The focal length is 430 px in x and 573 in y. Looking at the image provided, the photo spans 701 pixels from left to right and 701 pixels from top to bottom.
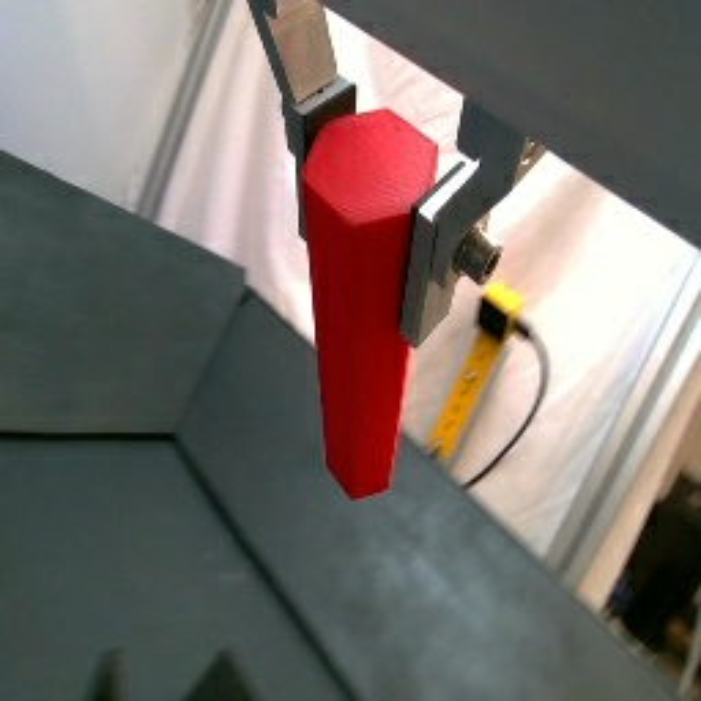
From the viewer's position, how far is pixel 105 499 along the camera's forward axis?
0.399 m

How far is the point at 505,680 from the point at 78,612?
35.3cm

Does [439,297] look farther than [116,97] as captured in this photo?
No

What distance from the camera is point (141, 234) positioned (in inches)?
20.90

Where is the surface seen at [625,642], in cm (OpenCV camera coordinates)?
(26.6, 20.3, 39.8)

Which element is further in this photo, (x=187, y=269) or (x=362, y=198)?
(x=187, y=269)

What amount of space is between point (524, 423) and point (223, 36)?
0.858 metres

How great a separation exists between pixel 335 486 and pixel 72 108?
818 millimetres

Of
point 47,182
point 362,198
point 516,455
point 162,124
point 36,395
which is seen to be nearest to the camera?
point 362,198

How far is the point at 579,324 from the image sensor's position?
0.534 m

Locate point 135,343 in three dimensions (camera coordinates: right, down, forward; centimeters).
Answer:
(-24.3, -0.9, 50.1)

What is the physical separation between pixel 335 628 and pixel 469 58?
407 mm

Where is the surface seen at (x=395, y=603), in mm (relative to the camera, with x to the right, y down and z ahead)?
(52, 184, 418)

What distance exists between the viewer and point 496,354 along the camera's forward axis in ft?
1.777

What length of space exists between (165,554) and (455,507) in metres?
0.299

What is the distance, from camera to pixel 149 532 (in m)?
0.400

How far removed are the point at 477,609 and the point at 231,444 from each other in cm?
30.6

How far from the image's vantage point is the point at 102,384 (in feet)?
1.513

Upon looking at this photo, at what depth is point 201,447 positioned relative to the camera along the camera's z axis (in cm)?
52.3

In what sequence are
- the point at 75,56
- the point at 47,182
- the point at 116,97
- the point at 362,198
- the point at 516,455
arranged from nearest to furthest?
the point at 362,198 → the point at 47,182 → the point at 516,455 → the point at 75,56 → the point at 116,97

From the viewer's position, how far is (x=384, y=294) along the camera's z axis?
0.137 m

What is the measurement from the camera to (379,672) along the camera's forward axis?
387 millimetres

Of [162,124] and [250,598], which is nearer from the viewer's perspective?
[250,598]
